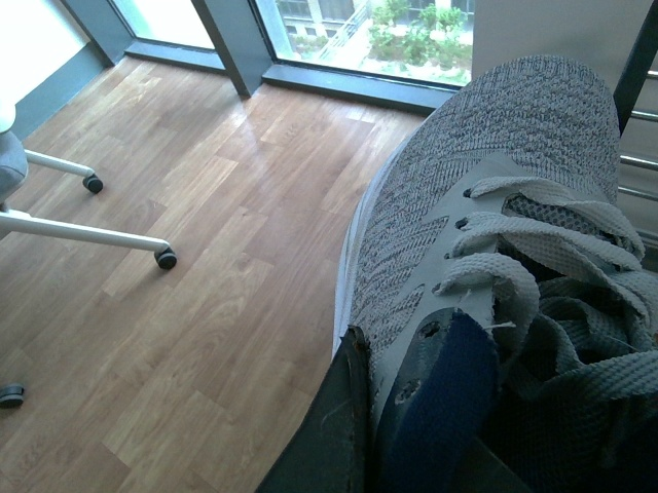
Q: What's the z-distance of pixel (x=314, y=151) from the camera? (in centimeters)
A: approximately 116.2 centimeters
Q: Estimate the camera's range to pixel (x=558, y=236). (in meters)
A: approximately 0.094 meters
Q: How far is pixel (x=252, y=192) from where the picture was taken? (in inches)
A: approximately 44.6 inches
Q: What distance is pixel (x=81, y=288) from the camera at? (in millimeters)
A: approximately 1097 millimeters
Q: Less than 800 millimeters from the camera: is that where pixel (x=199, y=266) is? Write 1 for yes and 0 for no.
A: 0
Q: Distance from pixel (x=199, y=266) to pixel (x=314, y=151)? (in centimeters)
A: approximately 44.7 centimeters
